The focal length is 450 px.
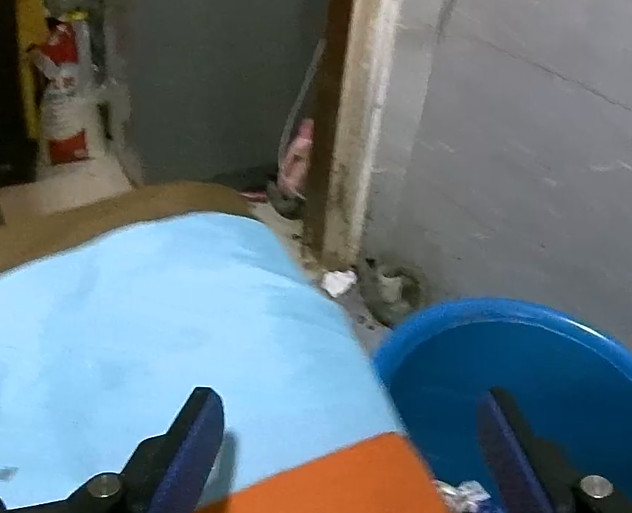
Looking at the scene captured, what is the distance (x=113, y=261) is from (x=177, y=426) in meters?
0.132

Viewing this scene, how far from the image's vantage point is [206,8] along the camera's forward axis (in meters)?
0.889

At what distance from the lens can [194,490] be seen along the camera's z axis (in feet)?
0.299

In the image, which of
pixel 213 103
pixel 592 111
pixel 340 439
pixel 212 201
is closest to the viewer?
pixel 340 439

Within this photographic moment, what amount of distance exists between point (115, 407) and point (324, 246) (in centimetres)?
87.8

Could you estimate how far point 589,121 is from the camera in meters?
0.531

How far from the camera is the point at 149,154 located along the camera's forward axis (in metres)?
1.044

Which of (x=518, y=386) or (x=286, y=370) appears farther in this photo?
(x=518, y=386)

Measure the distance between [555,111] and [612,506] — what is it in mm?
656

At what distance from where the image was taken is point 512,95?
644 mm

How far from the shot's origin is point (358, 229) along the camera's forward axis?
38.76 inches

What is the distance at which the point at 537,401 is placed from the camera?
390mm

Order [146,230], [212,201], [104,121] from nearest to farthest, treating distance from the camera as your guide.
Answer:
[146,230] → [212,201] → [104,121]

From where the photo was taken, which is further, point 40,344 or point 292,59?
point 292,59

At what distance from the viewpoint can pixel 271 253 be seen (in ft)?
0.724

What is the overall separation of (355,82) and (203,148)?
0.475m

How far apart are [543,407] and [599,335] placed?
93mm

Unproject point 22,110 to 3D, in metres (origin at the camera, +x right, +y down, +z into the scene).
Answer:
(-0.949, -0.475, 1.176)

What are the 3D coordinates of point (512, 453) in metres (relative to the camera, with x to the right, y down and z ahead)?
(0.042, 0.042, 0.084)

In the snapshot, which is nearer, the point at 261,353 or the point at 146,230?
the point at 261,353

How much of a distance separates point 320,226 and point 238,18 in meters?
0.531

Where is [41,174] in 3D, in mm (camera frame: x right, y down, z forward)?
(-934, -287, 1314)

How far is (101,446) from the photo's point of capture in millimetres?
140
